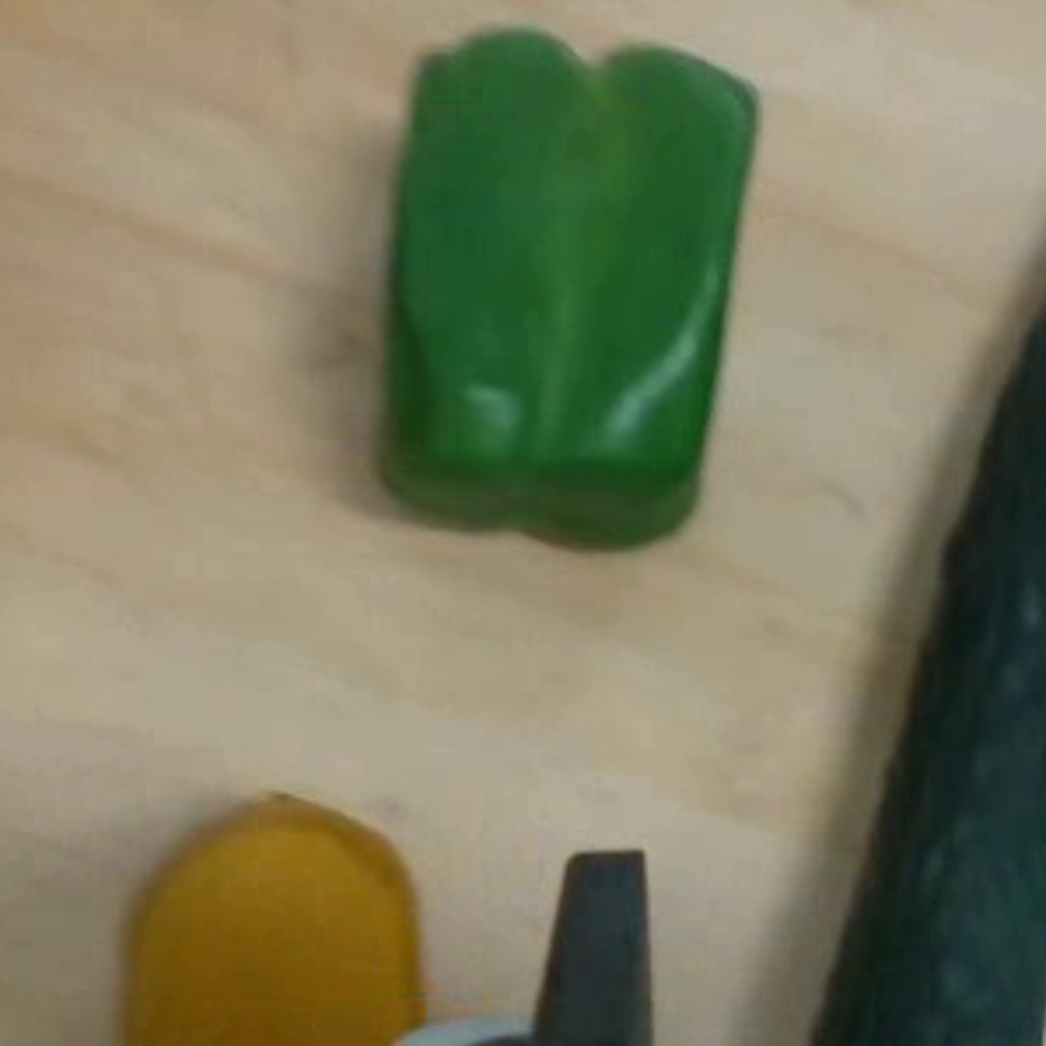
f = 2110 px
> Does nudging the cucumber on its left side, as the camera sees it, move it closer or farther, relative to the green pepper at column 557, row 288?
Farther
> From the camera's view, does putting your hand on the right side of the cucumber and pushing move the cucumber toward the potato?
Yes
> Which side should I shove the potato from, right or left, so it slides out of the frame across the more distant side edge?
Left
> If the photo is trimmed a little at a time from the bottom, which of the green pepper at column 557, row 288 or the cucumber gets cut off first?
The cucumber
